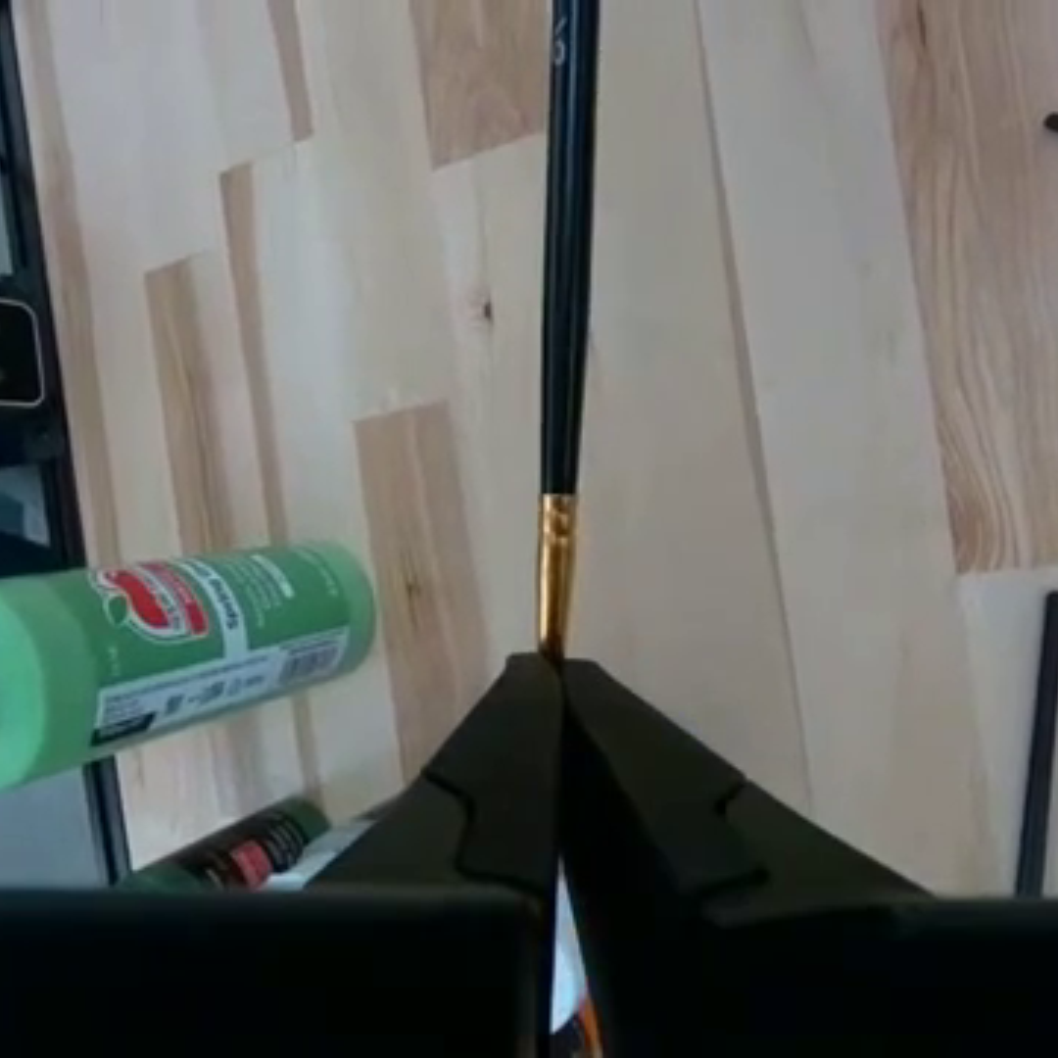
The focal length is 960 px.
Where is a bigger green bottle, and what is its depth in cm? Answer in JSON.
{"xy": [51, 665], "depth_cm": 21.5}
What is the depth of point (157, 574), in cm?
25.7
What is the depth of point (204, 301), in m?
0.357
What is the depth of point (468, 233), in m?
0.304
